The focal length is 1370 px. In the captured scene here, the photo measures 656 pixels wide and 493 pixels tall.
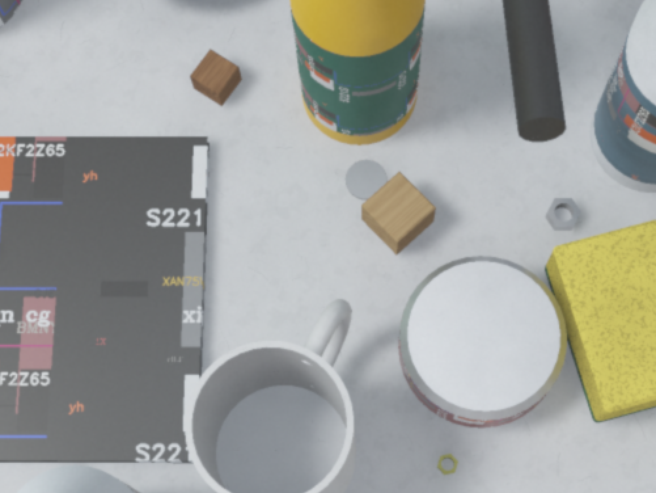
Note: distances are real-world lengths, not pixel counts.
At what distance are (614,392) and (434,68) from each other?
21.2 cm

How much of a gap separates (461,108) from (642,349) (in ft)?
0.565

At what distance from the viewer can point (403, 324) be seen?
69.5 centimetres

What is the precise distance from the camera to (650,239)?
27.40 inches

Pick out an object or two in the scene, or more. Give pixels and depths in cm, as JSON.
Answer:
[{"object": "nut", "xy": [566, 205], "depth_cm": 73.8}, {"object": "block", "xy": [398, 213], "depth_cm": 71.6}, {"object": "sponge", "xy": [627, 321], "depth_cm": 68.5}]

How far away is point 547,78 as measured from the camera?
2.011 ft

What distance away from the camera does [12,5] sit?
772mm

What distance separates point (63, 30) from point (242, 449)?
261mm

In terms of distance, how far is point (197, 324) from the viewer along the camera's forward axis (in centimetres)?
72.1

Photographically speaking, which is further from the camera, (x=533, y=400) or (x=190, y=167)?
(x=190, y=167)

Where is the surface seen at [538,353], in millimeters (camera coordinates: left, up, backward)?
(-106, -54, -686)

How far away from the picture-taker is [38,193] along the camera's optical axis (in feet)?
2.440

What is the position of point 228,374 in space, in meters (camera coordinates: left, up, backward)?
(0.047, -0.060, -0.645)

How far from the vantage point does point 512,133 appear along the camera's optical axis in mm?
756

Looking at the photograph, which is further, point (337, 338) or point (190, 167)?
point (190, 167)

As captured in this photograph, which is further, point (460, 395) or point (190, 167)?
point (190, 167)

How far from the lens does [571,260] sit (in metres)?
0.694

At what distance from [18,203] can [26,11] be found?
0.391 feet
